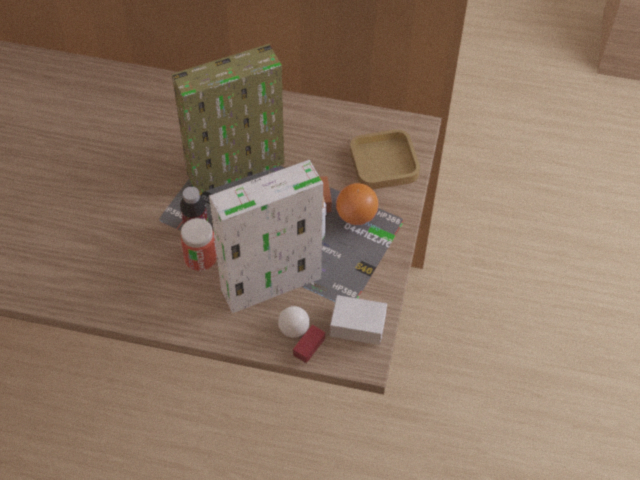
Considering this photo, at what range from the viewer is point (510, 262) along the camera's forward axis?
307.2 cm

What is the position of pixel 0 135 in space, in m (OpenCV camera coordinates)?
(-0.667, -0.218, 2.245)

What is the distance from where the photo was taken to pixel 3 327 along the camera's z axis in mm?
2937

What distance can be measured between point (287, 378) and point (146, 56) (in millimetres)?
918

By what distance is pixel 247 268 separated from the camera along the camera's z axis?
6.265ft

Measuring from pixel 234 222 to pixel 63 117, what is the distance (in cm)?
67.6

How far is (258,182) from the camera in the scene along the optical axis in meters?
1.803

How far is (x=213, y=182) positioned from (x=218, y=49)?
46.7 centimetres

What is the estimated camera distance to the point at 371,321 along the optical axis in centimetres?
195.6

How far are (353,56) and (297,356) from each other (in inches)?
30.75

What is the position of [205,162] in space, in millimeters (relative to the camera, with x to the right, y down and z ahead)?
(-223, -151, 2095)

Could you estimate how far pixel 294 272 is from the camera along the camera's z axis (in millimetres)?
1993

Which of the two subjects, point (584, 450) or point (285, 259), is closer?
point (285, 259)

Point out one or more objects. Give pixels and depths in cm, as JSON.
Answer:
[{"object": "ball", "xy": [293, 322], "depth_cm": 194.2}, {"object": "tray", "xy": [384, 159], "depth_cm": 221.6}]

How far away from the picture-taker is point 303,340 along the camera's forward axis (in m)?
1.953

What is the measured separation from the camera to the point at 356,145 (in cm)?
223.3

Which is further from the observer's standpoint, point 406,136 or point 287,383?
point 287,383

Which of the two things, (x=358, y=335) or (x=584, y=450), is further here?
(x=584, y=450)
